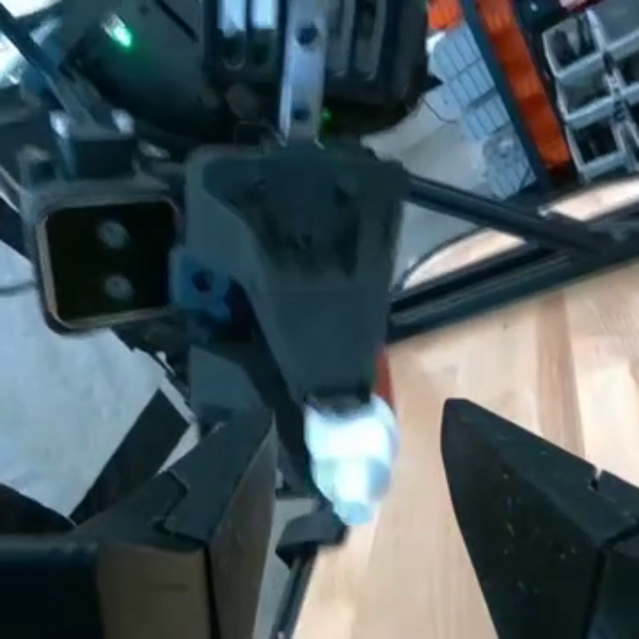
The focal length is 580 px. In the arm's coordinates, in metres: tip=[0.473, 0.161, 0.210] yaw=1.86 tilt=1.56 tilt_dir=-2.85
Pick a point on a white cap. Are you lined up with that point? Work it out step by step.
White cap: at (347, 451)
Going straight down, the gripper lands at: (364, 422)
Error right in the image ≈ -0.006 m
Error up in the image ≈ -0.005 m
Image right, in the arm's axes = (cos(yaw), sin(yaw)) = (cos(1.86), sin(1.86)) = (-0.285, 0.958)
Image up, in the arm's axes = (-sin(yaw), cos(yaw)) = (-0.958, -0.285)
Move = error right × image right + error up × image up = -0.006 × (-0.285, 0.958) + (-0.005) × (-0.958, -0.285) = (0.006, -0.004) m
Goal = tip + move = (0.473, 0.161) + (0.006, -0.004) = (0.479, 0.157) m
Length of the move = √(0.006² + (-0.004)²) = 0.007 m
Lined up (within 0.02 m)? 0.007 < 0.02, so yes
